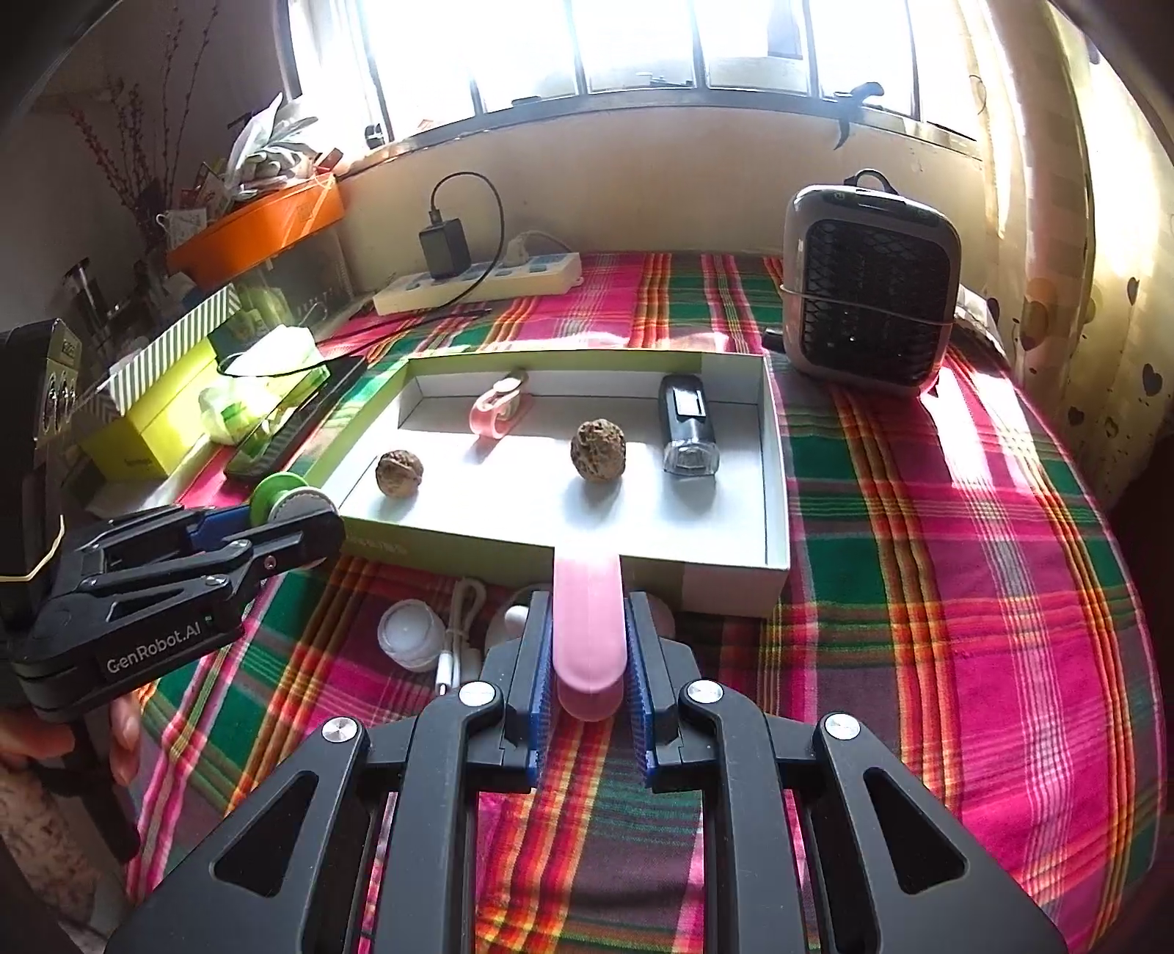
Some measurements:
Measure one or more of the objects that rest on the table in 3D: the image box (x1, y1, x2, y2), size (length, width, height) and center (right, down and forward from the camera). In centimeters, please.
1. white round container: [377, 600, 445, 673], [2.8, 2.5, 1.7], [-7.0, 6.7, 16.9] cm

